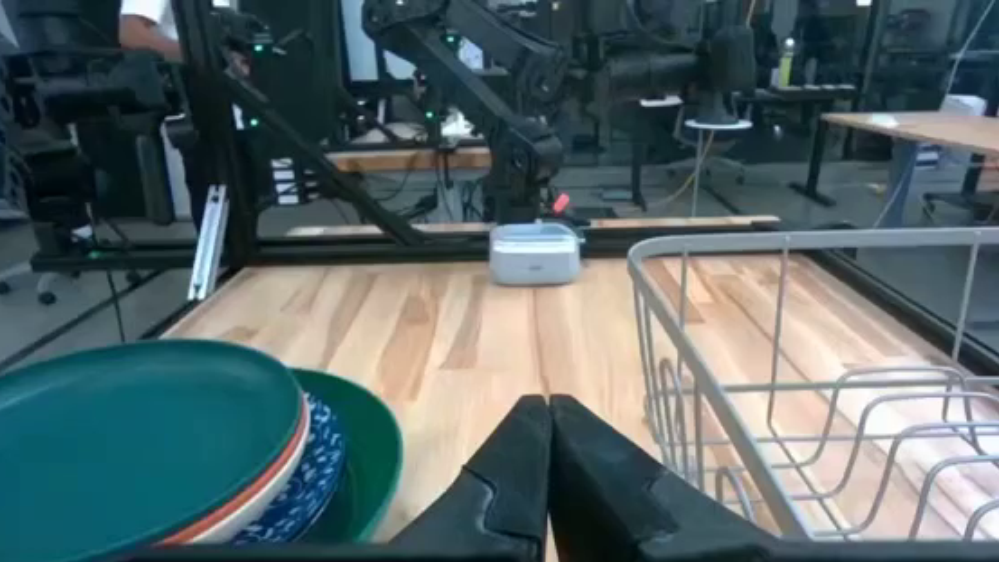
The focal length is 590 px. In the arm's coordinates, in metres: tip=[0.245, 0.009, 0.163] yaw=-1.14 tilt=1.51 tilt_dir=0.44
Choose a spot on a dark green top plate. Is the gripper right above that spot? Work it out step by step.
Dark green top plate: at (100, 445)
Going straight down, the gripper lands: below the image
Gap right in the image ≈ -0.242 m
Gap up in the image ≈ 0.174 m
Image right, in the arm's axes = (cos(yaw), sin(yaw)) = (cos(-1.14), sin(-1.14)) = (0.418, -0.909)
Image up, in the arm's axes = (-sin(yaw), cos(yaw)) = (0.909, 0.418)
Move = gap right × image right + gap up × image up = -0.242 × (0.418, -0.909) + 0.174 × (0.909, 0.418) = (0.057, 0.293) m
Target = tip + move = (0.245, 0.009) + (0.057, 0.293) = (0.302, 0.302) m
Distance to move = √(0.057² + 0.293²) = 0.298 m
Lined up (within 0.02 m)? 0.298 ≥ 0.02, so no
